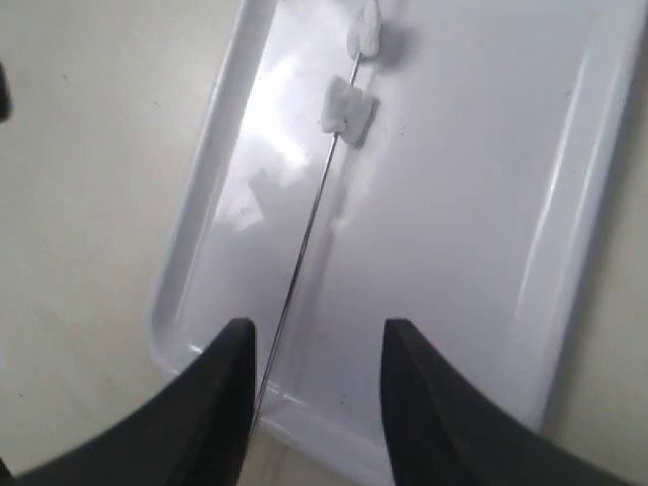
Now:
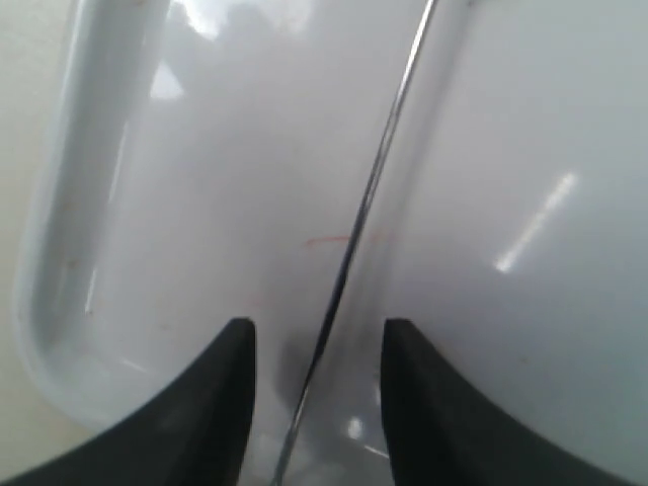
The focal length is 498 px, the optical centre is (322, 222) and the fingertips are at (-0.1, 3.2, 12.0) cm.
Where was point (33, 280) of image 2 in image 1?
[156, 294]
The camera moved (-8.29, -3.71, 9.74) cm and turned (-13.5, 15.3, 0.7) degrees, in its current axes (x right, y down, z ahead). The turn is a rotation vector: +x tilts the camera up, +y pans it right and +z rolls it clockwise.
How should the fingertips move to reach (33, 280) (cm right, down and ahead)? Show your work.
Match in image 1: (156, 294)
Lens distortion: small
Without the rotation = (156, 294) rotated by (13.5, -15.3, -0.7) degrees = (-9, 180)
Disparity in y = 180 - 280 = -100 px
Pixels from centre = 180 - 222 = -42 px
Depth = (focal length * move down - pixels from centre * move ahead) / disparity = (498 * (-3.71) - (-42) * 9.74) / (-100) = (-1847.58 - (-409.08)) / (-100) = -1438.5 / (-100) = 14.4 cm
Right of the camera = (x - centre x) * depth / focal length = (33 - 322) * 14.4 / 498 = -8.4 cm
Down from the camera = (y - centre y) * depth / focal length = (280 - 222) * 14.4 / 498 = 1.7 cm
From the fingertips = (right, down, depth) - fingertips = (-8.4, 1.7, 14.4) - (-0.1, 3.2, 12.0) = (-8.3, -1.5, 2.4) cm
Between the fingers? no
